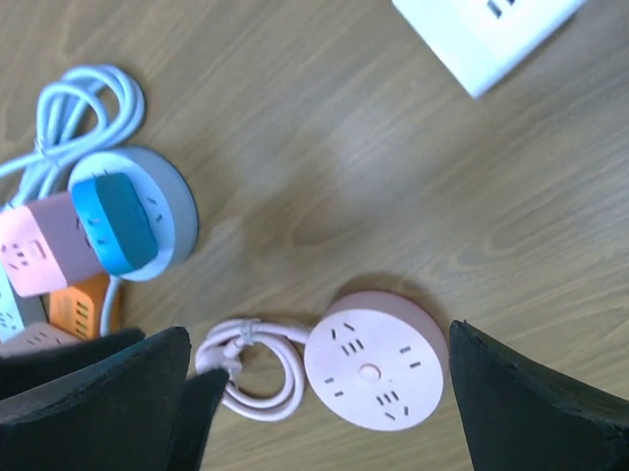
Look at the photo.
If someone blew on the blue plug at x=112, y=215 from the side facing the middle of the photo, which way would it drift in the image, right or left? left
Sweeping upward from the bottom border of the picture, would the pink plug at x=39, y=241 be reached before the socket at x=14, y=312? no
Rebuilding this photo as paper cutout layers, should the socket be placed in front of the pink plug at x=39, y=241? no
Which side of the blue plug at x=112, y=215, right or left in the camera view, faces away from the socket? right
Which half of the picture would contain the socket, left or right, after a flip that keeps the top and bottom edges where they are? right
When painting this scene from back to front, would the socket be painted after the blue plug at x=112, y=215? no
